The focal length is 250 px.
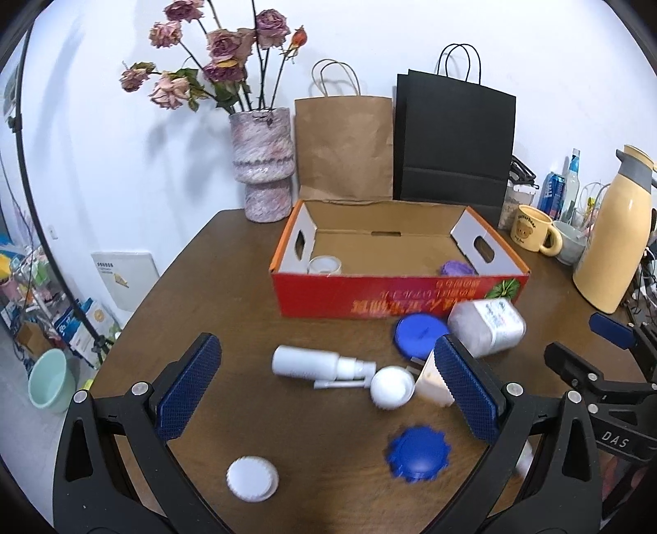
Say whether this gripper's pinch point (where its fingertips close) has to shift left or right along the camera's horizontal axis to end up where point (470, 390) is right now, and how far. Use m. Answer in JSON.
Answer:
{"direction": "right", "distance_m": 0.049}

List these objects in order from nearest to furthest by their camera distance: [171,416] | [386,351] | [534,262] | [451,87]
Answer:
[171,416], [386,351], [451,87], [534,262]

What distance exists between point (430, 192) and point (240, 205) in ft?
1.517

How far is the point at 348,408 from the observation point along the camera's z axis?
0.667 ft

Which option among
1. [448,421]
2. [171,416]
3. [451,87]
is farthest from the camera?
[451,87]

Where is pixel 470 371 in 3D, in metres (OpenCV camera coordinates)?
(0.050, 0.039, 0.071)

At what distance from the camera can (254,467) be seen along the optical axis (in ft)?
0.421

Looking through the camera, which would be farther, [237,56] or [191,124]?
[191,124]

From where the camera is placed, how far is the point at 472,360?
77 millimetres

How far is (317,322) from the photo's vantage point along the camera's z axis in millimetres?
296

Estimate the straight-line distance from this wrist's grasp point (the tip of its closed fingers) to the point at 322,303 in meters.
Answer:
0.153

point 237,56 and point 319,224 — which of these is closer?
point 237,56

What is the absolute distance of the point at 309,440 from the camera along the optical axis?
0.177 m

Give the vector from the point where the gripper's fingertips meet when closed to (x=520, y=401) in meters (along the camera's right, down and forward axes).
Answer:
(0.059, 0.008, -0.080)

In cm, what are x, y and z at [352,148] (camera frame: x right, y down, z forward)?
(5.3, -22.7, 47.6)

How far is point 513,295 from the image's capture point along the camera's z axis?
268 millimetres

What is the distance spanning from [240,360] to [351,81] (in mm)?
552

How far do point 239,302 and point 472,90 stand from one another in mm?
558

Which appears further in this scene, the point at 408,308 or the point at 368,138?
the point at 368,138

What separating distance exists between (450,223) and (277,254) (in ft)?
1.148

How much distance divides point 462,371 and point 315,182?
506 millimetres

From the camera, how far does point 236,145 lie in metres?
0.432

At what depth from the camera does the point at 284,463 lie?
0.515 ft

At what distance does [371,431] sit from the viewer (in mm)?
182

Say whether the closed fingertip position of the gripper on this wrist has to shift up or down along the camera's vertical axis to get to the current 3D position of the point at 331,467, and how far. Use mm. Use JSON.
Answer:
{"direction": "down", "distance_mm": 134}

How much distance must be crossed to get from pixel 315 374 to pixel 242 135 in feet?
1.375

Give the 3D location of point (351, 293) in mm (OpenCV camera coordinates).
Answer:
(27, 36, 270)
